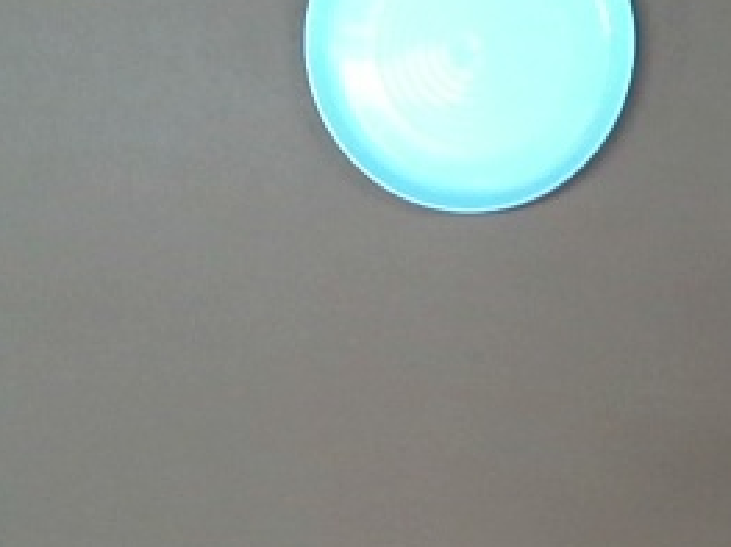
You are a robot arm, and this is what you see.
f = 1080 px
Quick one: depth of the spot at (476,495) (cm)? About 66.2 cm.
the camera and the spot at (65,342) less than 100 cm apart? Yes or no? yes
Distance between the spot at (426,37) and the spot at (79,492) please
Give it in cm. I get 35.9 cm.
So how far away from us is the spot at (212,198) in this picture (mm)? 673 mm or so.
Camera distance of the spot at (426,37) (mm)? Around 631 mm.
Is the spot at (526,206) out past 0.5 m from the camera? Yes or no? yes
